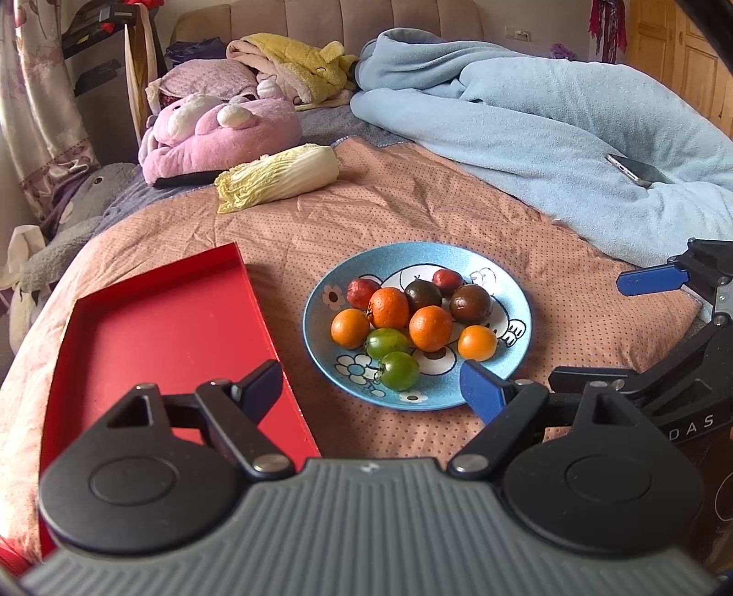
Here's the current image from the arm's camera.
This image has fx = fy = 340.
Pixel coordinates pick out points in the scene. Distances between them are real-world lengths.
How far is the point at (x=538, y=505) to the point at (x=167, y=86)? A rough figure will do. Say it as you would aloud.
One thousand four hundred forty-four millimetres
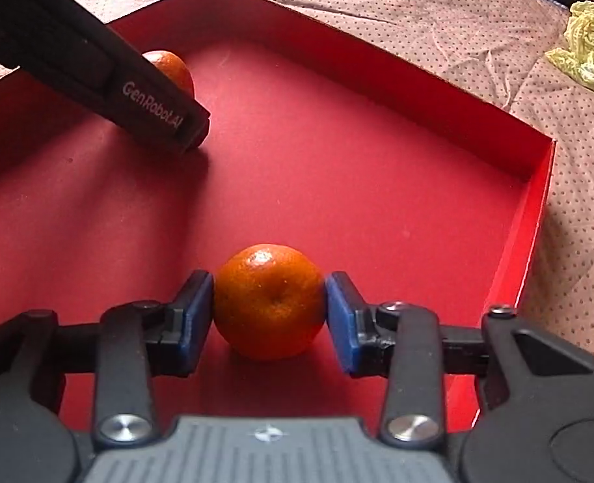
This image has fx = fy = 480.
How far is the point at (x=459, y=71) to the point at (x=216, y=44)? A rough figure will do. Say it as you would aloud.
One hundred sixty-three millimetres
